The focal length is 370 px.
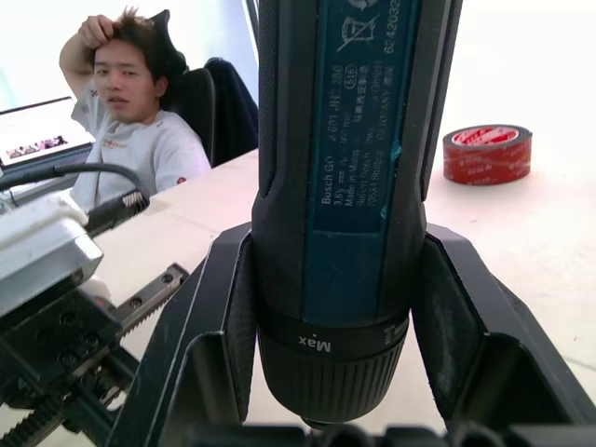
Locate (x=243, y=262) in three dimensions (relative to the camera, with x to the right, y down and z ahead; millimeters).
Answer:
(-11, 8, 73)

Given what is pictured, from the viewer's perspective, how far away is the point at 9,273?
0.305 ft

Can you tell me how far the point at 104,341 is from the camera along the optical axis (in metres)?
0.143

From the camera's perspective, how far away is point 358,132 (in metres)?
0.061

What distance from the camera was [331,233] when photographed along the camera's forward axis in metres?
0.068

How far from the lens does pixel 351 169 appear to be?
0.208ft

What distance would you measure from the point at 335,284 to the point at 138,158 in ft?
3.194

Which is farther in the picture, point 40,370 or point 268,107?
point 40,370

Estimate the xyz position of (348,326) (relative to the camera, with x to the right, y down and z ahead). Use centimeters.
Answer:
(1.0, 2.2, 7.6)

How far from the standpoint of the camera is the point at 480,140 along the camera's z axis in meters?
0.485

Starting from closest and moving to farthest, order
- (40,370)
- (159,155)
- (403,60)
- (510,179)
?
(403,60)
(40,370)
(510,179)
(159,155)

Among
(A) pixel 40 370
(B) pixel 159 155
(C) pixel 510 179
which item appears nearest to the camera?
(A) pixel 40 370

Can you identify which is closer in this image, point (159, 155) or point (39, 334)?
point (39, 334)

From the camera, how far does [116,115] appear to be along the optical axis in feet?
3.080

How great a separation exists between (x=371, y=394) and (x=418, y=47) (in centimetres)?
7.5

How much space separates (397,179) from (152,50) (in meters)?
0.999

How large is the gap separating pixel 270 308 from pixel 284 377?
0.019m

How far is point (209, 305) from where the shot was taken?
6.1 cm

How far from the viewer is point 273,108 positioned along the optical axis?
6.4cm

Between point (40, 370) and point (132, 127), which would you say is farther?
point (132, 127)

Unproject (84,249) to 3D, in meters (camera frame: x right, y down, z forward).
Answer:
(-0.061, 0.008, 0.103)

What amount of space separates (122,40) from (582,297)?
1002mm
